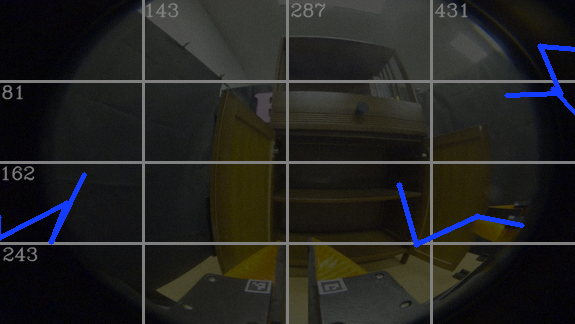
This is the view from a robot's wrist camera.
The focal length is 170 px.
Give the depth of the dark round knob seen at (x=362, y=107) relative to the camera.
I'd say 49.8 centimetres.
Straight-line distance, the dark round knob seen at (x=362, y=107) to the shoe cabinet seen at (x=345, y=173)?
~48.5 centimetres
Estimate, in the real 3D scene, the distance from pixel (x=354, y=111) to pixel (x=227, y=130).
The distance is about 45.7 centimetres.
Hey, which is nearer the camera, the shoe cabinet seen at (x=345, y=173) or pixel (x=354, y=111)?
Closer: pixel (x=354, y=111)
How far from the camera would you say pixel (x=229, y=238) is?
Pixel (x=229, y=238) sits about 30.6 centimetres away.
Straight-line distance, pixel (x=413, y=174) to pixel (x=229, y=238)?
Around 72.4 centimetres, point to point.
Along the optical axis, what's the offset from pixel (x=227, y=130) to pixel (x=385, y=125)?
Close to 21.4 centimetres.
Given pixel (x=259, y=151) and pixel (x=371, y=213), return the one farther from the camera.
It would be pixel (x=371, y=213).
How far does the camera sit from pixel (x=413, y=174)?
Depth: 55.5 centimetres.
